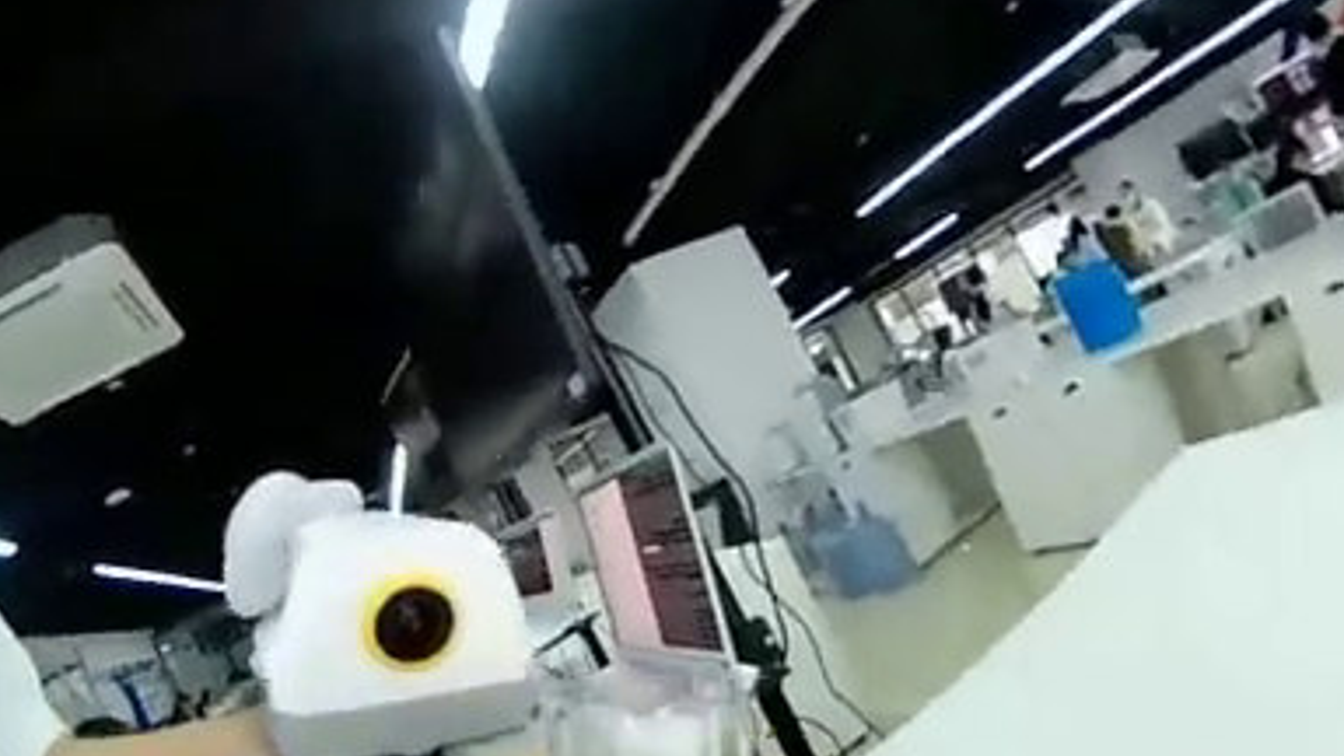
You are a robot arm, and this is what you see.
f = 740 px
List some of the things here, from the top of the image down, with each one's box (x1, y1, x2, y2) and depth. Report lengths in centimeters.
white air conditioner: [1064, 32, 1158, 105]; 399.2 cm
large black screen: [396, 38, 620, 494]; 69.7 cm
computer monitor: [1176, 119, 1253, 182]; 356.7 cm
blue box: [1054, 262, 1141, 354]; 253.0 cm
white cabinet: [970, 357, 1183, 553]; 264.6 cm
computer monitor: [578, 444, 732, 658]; 80.9 cm
computer monitor: [497, 511, 574, 606]; 169.4 cm

